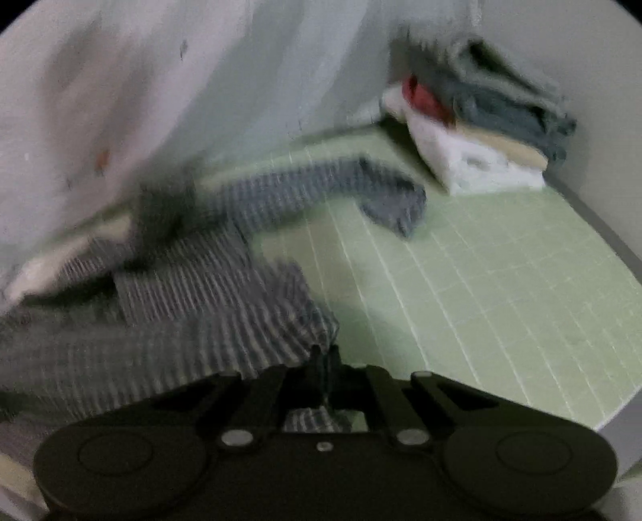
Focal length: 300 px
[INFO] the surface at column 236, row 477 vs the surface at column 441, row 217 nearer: the surface at column 236, row 477
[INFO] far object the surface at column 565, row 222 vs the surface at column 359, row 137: the surface at column 359, row 137
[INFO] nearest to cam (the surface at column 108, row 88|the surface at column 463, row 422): the surface at column 463, row 422
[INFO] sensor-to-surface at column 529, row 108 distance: 11.7 inches
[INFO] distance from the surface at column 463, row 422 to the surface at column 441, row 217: 14.4 inches
